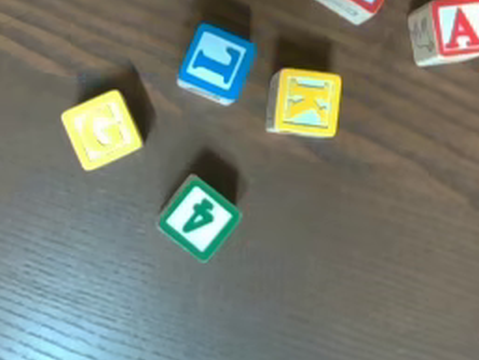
**If the aim is to nudge the blue cube seen at (217, 64) so it ends up further from the yellow cube seen at (101, 127), should the gripper contact the blue cube seen at (217, 64) on its right or left side from the camera's perspective?
A: left
B: right**
A

**If the gripper ignored the item closer to the image's bottom edge, which of the yellow cube seen at (101, 127) or the blue cube seen at (217, 64) would it pick?
A: the yellow cube
B: the blue cube**
B

